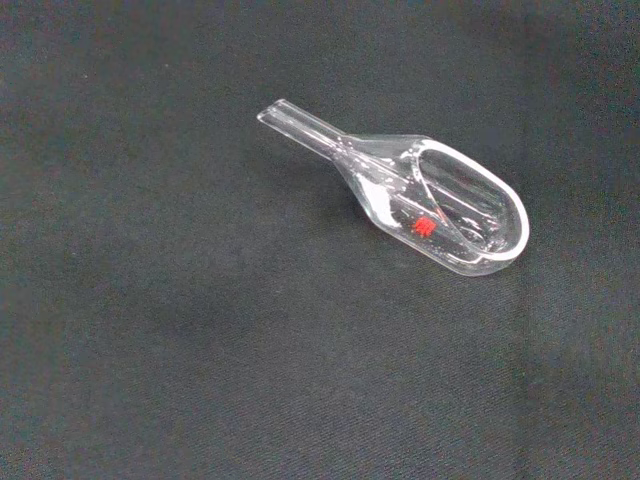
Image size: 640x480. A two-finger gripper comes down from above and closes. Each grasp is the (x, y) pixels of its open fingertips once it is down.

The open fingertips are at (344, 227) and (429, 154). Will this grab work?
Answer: Yes

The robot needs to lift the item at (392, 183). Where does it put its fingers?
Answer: [[465, 312], [518, 178]]

